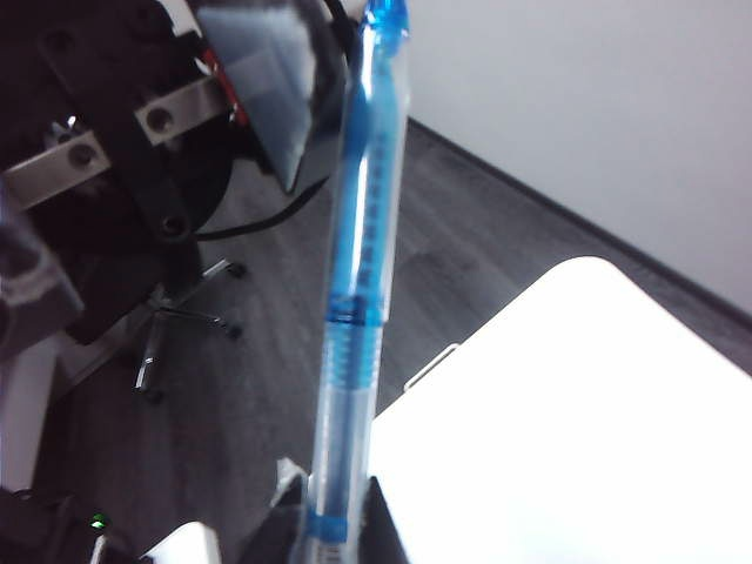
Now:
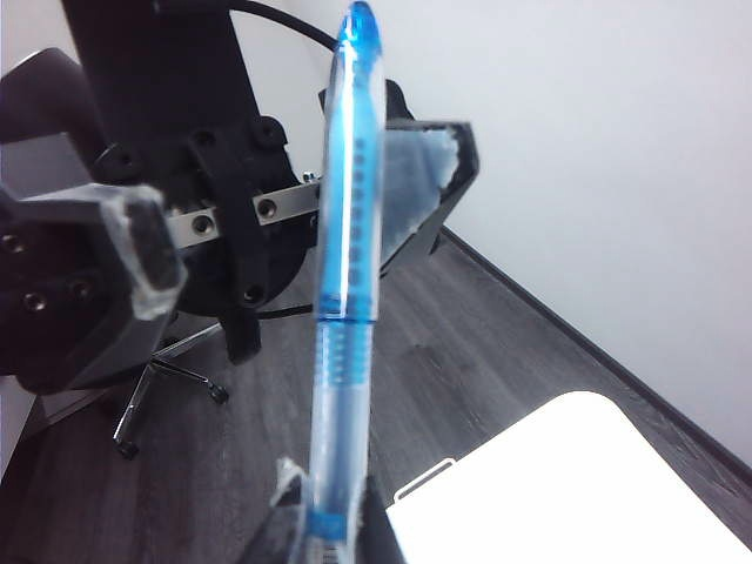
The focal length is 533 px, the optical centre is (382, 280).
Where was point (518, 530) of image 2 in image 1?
[526, 396]
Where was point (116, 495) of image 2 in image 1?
[152, 437]
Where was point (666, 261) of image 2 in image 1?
[657, 119]
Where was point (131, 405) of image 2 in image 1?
[148, 355]
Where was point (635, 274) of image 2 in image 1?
[626, 140]
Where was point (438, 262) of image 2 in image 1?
[428, 167]
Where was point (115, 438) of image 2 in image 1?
[139, 387]
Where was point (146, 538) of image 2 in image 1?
[187, 471]
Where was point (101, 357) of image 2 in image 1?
moved
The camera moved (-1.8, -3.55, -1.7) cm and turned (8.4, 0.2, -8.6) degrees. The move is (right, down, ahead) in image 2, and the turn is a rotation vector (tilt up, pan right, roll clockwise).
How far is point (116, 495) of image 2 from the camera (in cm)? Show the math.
Match in image 1: (152, 437)
Lens distortion: small
With the camera's turn undone = (152, 437) rotated by (-8.4, -0.2, 8.6) degrees = (110, 487)
Shift in y = 487 − 495 = -8 px, too small to triangulate
Depth ≈ 208.5 cm
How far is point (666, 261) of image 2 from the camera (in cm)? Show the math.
Match in image 1: (657, 119)
Lens distortion: small
With the camera's turn undone = (657, 119) rotated by (-8.4, -0.2, 8.6) degrees = (662, 242)
Shift in y = 242 − 261 = -19 px
Pixels from centre = 242 − 280 = -38 px
Depth = (focal length × move down − pixels from centre × move ahead) ÷ shift = (533 × (-3.55) − (-38) × (-1.7)) ÷ (-19) = (-1892.15 − 64.6) ÷ (-19) = -1956.75 ÷ (-19) = 103.0 cm
